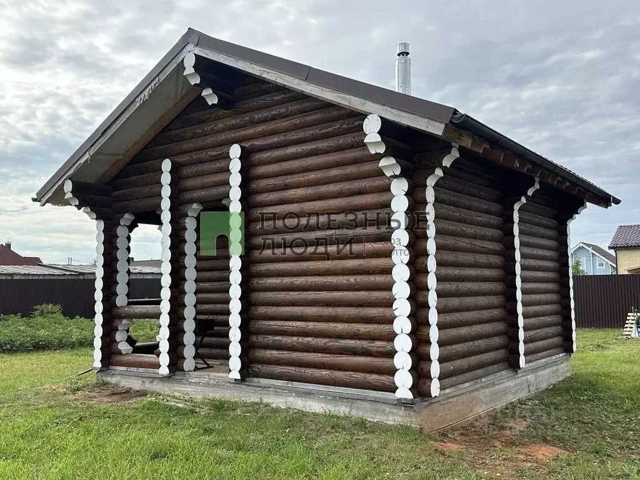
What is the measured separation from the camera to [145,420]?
619 centimetres

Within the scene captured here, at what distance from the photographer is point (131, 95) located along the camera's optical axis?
7.50 m

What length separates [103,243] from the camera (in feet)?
28.7

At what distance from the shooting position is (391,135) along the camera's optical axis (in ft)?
18.6

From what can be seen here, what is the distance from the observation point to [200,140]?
7.75m

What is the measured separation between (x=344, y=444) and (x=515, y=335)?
3502 mm

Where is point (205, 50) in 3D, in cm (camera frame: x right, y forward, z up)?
(-144, 678, 238)

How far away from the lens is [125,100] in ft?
24.9

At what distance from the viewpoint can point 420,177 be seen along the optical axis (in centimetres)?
580

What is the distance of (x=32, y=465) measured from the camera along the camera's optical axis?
4648 mm

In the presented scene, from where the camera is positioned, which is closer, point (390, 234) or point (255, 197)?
point (390, 234)

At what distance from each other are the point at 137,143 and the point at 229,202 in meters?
1.92

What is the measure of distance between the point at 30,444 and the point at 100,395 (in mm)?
2468

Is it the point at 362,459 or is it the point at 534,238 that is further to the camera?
the point at 534,238

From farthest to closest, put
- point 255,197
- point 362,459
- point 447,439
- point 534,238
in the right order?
point 534,238, point 255,197, point 447,439, point 362,459

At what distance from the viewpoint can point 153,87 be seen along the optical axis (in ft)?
23.9

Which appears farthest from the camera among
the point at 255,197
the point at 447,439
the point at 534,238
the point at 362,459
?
the point at 534,238

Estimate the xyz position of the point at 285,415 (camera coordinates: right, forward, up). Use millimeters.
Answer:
(-395, 6156, -1995)

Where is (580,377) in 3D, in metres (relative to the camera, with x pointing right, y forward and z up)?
(4.57, 9.50, -2.41)

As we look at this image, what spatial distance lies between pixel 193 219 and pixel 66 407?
117 inches

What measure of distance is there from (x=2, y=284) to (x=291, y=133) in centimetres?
1449

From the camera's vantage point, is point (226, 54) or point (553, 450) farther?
point (226, 54)

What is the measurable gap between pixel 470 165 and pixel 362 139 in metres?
1.62
